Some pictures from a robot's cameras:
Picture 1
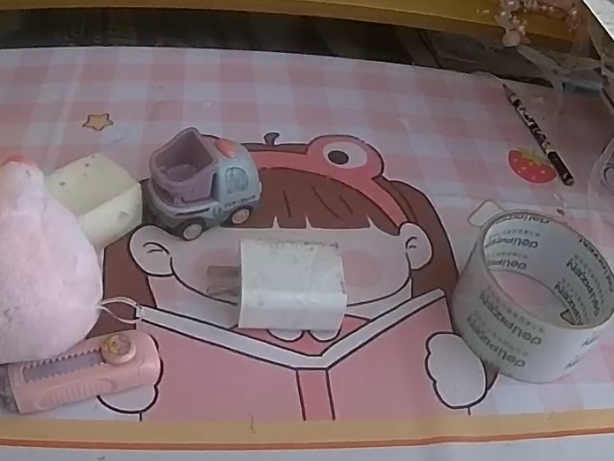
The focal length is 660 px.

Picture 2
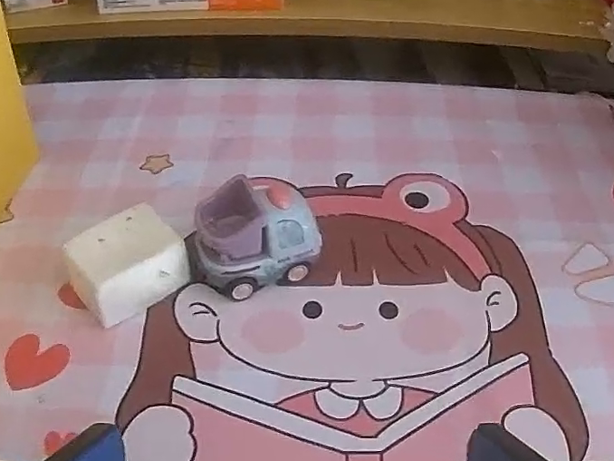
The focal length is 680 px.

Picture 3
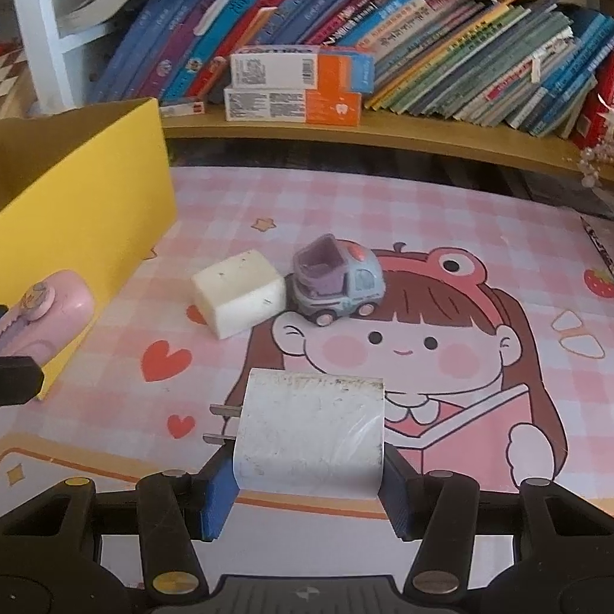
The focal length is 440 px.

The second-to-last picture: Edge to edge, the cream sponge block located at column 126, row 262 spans 2.2 in.
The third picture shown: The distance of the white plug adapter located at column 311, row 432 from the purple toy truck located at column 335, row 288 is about 6.0 in.
